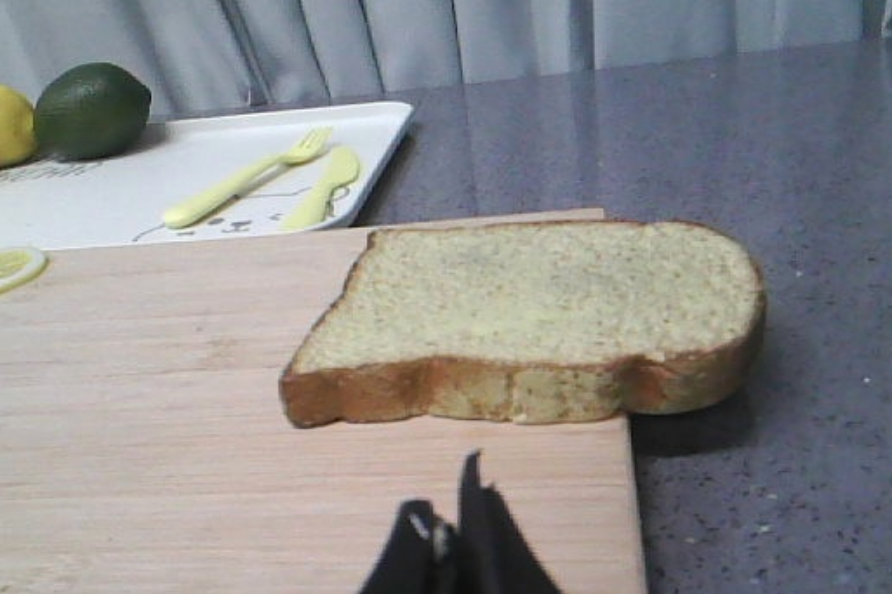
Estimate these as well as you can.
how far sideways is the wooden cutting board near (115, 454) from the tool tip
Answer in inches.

Approximately 4.0 in to the left.

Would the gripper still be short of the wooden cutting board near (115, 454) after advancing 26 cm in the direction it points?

No.

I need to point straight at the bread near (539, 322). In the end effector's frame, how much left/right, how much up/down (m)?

It's 0.028 m to the right and 0.022 m down.

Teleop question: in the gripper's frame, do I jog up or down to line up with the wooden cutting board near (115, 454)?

Move down.

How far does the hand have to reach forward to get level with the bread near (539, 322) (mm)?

Estimated 154 mm.

